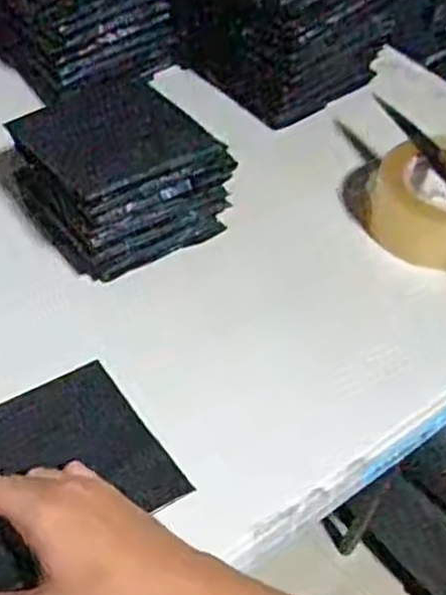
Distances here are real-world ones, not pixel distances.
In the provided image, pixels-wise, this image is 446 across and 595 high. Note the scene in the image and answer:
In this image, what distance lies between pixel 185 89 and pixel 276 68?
96mm

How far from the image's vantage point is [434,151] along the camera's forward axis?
706 millimetres

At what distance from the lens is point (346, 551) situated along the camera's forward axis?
1280mm

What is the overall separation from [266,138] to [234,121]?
3.8 centimetres

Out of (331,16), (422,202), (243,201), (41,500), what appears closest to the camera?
(41,500)

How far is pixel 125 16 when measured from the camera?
0.80 metres

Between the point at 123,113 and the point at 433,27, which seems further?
the point at 433,27

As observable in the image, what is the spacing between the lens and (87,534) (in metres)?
0.42

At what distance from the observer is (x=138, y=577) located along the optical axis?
0.41 metres

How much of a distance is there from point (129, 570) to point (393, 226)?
42.1cm

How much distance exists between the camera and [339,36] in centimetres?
79.0

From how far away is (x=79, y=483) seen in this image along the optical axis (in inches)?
17.75

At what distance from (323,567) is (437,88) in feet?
2.65

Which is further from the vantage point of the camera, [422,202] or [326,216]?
[326,216]

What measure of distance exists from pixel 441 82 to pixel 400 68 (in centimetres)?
4.6

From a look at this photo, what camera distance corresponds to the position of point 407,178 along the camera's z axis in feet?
2.31

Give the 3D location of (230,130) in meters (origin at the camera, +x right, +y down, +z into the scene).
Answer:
(0.004, -0.170, 0.851)

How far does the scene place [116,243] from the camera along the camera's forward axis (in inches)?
24.64

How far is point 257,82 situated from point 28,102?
233 millimetres

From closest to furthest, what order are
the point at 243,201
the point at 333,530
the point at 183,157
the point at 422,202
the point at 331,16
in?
1. the point at 183,157
2. the point at 422,202
3. the point at 331,16
4. the point at 243,201
5. the point at 333,530

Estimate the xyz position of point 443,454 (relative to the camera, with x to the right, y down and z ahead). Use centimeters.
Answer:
(31.4, 22.8, 109.9)

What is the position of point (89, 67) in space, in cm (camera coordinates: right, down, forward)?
(-13.5, -22.0, 79.4)
